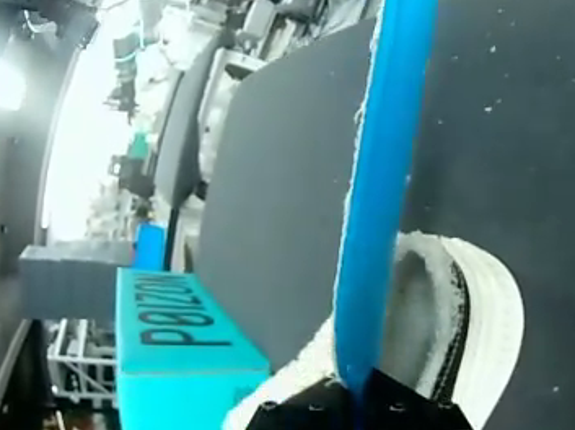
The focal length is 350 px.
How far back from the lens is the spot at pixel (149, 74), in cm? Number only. 439.3
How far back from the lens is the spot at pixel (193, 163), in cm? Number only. 122.4
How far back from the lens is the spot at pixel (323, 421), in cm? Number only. 7.7
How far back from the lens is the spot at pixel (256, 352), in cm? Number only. 35.2
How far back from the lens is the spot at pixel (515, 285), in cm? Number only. 13.0
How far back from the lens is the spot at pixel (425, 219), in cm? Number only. 18.8
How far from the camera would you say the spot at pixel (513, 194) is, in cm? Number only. 14.0
